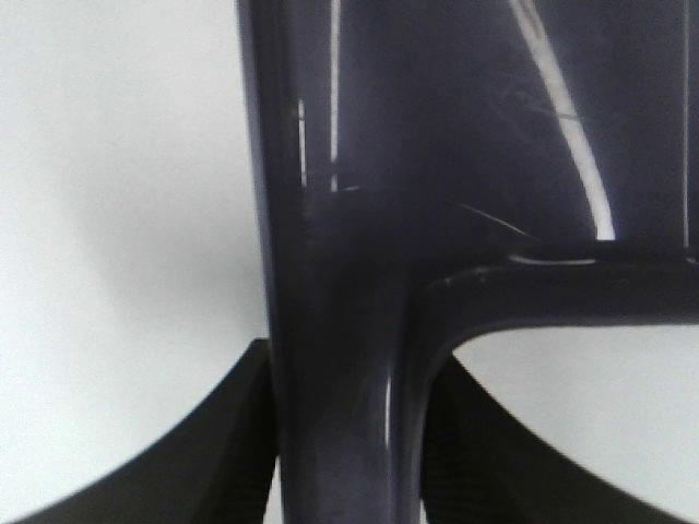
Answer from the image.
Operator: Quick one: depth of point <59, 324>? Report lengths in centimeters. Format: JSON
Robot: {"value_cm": 14.4}
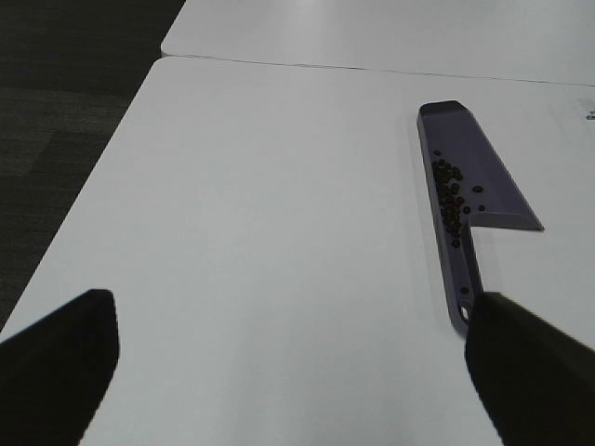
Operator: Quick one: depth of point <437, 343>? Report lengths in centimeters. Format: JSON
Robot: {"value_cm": 37.8}
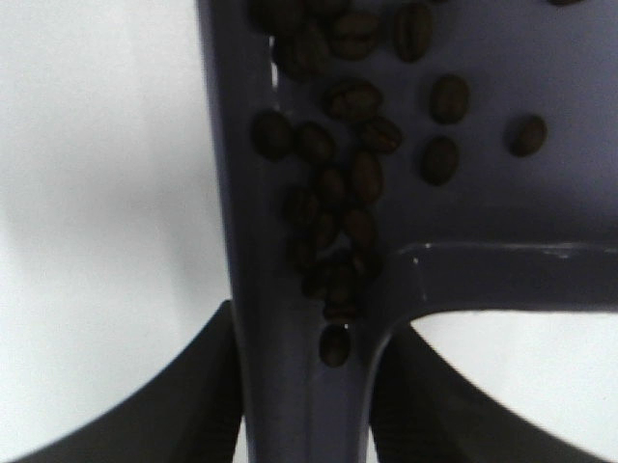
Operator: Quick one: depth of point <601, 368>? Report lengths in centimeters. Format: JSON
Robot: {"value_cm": 16.0}
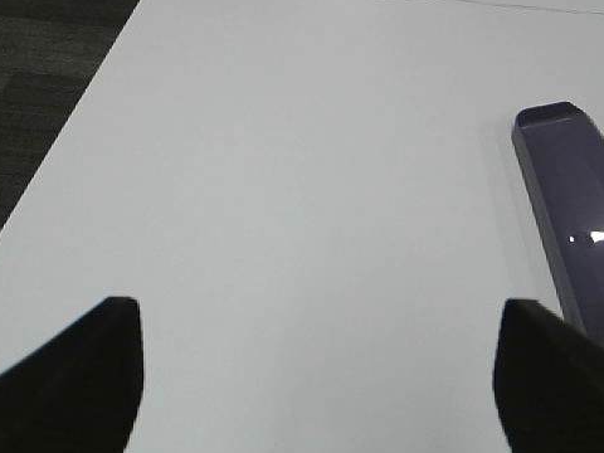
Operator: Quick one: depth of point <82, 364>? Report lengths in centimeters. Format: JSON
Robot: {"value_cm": 9.5}
